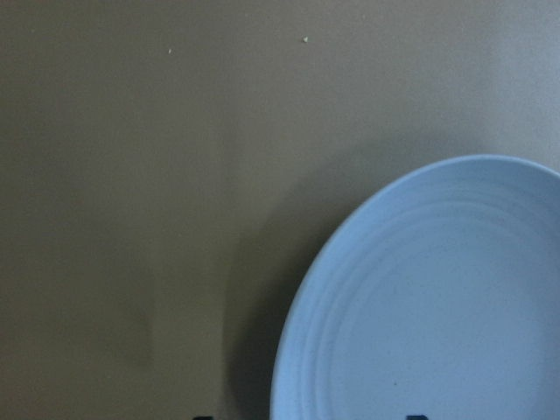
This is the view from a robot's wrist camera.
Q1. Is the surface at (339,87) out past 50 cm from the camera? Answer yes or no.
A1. No.

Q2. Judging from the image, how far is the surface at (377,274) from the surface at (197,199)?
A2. About 9.7 cm.

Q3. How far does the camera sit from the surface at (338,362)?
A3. About 20.1 cm.

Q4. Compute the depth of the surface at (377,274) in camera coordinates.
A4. About 20.6 cm.

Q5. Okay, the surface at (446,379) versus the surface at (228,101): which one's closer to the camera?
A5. The surface at (228,101).

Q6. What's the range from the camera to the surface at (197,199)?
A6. About 18.9 cm.

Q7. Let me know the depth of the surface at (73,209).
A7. About 17.4 cm.

